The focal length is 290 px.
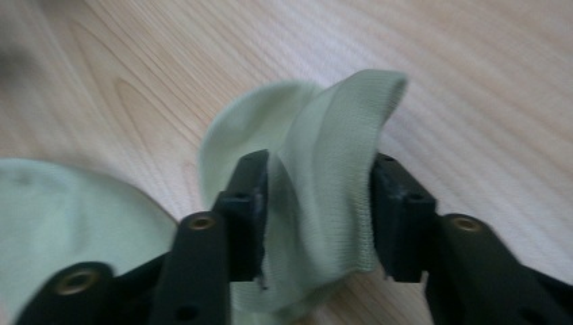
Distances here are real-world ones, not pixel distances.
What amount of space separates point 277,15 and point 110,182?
0.111 m

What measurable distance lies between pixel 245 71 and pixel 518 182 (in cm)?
12.5

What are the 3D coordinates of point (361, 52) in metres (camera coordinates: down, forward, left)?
(-0.051, 0.137, -0.035)

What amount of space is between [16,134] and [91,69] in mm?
47

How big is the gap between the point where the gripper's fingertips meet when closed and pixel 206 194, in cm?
4.0

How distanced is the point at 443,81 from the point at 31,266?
19.3 centimetres

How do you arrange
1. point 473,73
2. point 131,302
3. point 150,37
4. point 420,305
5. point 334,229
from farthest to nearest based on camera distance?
point 150,37, point 473,73, point 420,305, point 334,229, point 131,302

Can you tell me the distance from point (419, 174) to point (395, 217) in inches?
2.23

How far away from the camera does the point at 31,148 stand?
139 millimetres

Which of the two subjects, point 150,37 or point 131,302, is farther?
point 150,37

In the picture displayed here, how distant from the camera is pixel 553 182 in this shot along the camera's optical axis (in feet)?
0.376

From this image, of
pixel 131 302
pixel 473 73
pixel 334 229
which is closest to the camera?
pixel 131 302

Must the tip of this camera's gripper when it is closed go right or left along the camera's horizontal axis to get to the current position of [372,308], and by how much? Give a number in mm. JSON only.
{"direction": "right", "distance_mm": 23}

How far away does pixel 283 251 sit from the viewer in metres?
0.093

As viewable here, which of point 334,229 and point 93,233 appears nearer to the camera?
point 334,229

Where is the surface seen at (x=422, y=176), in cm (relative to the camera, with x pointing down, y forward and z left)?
(0.6, 11.9, -5.6)

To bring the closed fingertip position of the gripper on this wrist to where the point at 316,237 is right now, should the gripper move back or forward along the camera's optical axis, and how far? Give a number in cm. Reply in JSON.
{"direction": "back", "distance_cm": 2.7}

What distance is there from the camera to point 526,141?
4.71 inches

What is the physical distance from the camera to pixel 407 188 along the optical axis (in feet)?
0.238

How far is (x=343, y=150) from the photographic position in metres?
0.087

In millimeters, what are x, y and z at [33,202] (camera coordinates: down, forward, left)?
(18, 128, 111)

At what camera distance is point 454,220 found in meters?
0.069

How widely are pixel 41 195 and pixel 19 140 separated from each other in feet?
0.123

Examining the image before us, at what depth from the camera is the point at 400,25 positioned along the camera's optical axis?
5.48 inches

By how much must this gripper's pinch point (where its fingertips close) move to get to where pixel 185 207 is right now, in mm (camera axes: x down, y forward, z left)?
(13, 11, 51)

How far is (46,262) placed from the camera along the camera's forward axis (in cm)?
12.1

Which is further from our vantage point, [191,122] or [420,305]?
[191,122]
